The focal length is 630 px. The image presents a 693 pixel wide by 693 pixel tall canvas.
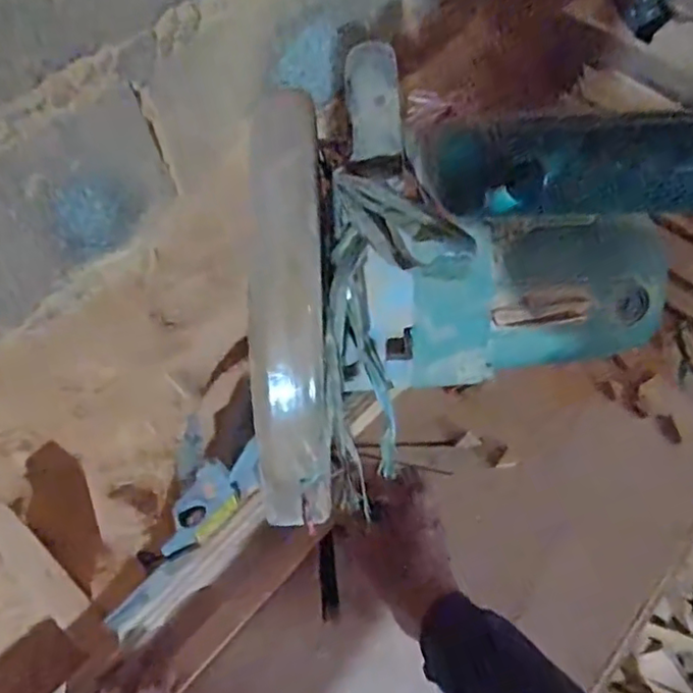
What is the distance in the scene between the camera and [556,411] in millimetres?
618

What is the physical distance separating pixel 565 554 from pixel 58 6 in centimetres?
65.3

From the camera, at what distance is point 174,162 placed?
2.364ft

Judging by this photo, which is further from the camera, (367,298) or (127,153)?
(127,153)

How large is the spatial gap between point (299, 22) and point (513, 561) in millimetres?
632

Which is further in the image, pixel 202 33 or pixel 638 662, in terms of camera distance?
pixel 638 662

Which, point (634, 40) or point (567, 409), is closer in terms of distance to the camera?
point (567, 409)

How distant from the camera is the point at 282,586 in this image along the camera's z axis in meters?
0.526

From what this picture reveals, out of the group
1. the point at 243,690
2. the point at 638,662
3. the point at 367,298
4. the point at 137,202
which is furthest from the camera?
the point at 638,662

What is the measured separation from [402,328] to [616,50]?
615 millimetres

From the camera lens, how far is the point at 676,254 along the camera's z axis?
65.4cm

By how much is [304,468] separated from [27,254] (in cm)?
50.3

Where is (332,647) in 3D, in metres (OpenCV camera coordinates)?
(-0.011, 0.243, 0.509)

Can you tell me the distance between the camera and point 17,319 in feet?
2.255

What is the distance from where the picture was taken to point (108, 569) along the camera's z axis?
0.567 metres

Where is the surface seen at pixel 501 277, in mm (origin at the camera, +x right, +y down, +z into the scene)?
(86, -38, 351)

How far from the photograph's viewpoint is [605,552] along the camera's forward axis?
1.885 feet

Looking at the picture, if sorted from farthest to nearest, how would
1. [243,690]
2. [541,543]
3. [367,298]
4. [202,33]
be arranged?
[202,33] > [541,543] > [243,690] > [367,298]

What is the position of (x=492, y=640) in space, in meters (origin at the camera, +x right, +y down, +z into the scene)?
(0.098, 0.196, 0.421)

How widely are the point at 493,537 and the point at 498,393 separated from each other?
0.447 ft

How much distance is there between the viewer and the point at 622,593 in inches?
22.02

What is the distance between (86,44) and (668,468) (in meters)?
0.660

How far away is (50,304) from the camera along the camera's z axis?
71.8 cm
